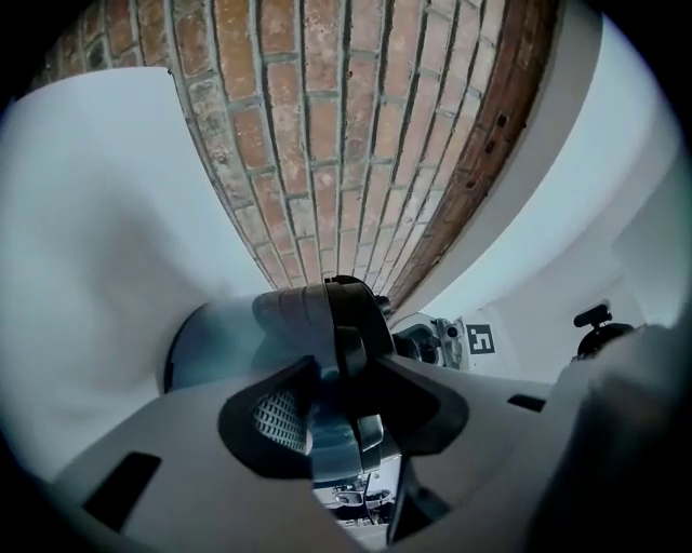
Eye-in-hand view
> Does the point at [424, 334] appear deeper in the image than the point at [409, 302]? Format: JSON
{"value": false}
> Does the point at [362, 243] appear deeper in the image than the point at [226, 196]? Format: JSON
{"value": true}
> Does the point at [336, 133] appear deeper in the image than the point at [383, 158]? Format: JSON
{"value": false}
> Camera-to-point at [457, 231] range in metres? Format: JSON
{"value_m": 0.520}
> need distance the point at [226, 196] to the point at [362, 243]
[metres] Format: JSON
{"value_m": 0.363}
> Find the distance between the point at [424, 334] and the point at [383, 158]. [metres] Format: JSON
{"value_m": 0.330}
